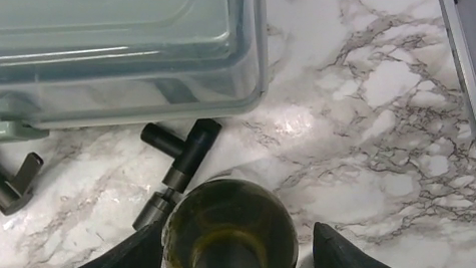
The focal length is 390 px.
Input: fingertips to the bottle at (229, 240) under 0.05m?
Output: yes
